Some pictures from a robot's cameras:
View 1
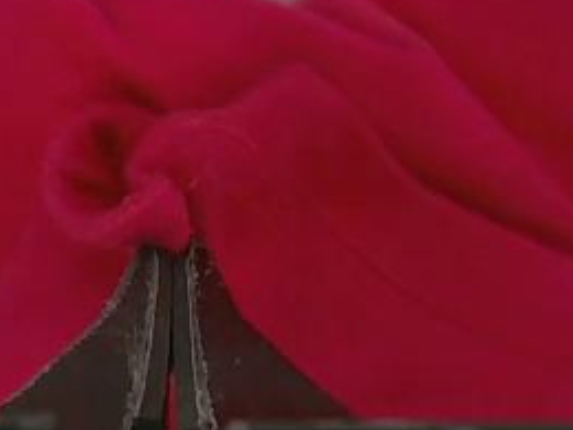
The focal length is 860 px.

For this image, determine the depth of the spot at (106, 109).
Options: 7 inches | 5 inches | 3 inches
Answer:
7 inches
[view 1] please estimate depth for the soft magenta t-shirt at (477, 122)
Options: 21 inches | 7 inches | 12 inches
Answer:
7 inches
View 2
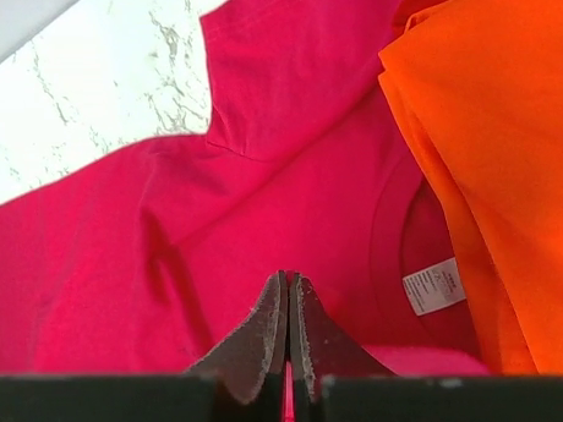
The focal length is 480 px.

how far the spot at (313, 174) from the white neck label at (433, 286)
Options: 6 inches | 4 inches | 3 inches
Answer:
4 inches
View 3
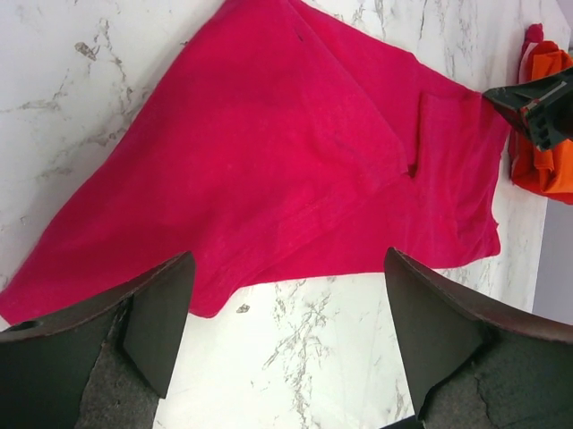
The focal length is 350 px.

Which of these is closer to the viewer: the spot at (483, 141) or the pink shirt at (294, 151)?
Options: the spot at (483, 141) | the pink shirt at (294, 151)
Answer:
the pink shirt at (294, 151)
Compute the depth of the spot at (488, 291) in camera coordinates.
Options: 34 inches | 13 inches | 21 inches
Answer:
21 inches
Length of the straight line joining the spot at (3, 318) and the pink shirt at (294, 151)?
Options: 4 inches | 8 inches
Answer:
8 inches
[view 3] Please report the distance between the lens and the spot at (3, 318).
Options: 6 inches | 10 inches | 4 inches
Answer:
6 inches
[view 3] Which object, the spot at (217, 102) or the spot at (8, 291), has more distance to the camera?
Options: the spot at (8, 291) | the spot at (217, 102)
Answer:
the spot at (217, 102)
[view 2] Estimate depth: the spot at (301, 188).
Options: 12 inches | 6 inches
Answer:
12 inches
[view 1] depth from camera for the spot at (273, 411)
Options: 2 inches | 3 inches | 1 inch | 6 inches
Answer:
3 inches
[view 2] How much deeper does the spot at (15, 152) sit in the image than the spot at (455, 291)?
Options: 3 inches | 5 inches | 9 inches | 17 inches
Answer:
9 inches
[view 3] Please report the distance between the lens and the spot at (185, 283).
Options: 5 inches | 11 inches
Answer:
5 inches
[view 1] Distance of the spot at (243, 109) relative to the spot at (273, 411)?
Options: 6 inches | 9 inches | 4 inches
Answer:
4 inches
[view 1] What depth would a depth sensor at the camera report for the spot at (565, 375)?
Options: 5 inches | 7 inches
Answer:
7 inches
